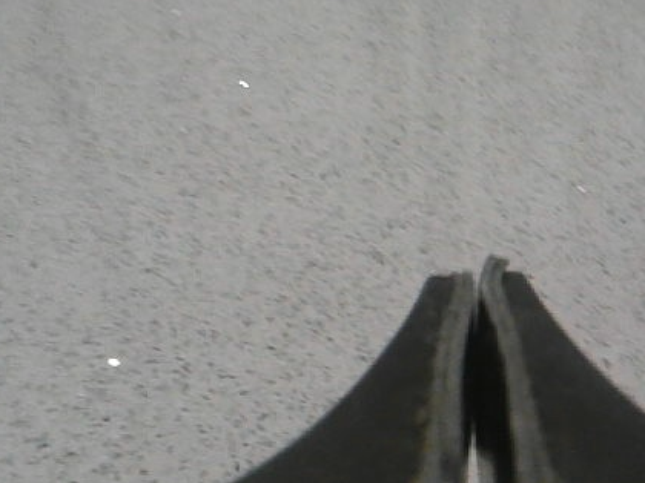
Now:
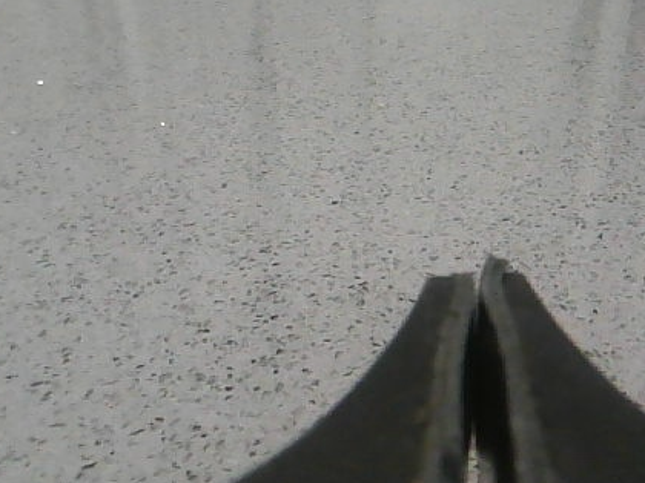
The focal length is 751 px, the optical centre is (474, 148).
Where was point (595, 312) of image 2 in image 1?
hidden
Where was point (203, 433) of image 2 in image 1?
out of view
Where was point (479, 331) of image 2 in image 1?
on the gripper
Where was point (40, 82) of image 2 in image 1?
out of view
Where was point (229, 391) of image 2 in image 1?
out of view
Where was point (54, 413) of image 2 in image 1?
out of view
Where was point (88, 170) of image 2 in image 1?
out of view
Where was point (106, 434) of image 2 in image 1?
out of view
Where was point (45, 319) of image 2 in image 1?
out of view
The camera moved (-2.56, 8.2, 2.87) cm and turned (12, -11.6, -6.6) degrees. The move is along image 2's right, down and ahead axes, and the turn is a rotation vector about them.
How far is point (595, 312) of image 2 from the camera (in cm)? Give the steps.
Same point in image 1: hidden, so can't triangulate
Depth by eye ≈ 23.8 cm
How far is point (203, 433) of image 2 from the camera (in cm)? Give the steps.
Same point in image 1: out of view, so can't triangulate
Depth by eye ≈ 19.2 cm
